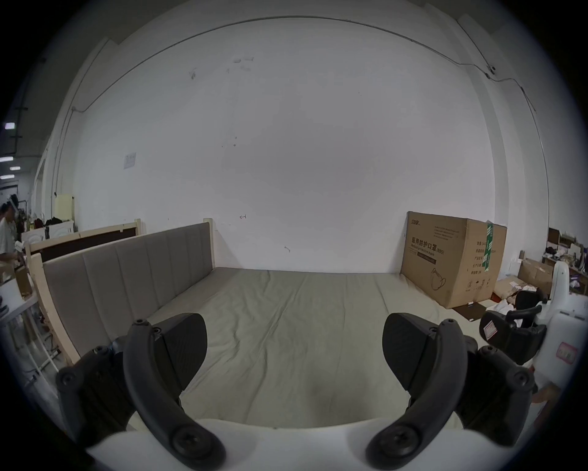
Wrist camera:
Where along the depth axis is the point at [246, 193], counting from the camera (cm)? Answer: 119.7 cm
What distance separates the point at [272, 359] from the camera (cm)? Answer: 45.9 cm
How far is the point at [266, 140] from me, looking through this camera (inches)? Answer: 44.4 in
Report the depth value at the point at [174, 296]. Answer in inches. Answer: 29.6 in
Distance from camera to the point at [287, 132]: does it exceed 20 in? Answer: yes
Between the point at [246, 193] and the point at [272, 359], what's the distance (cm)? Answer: 105.0 cm
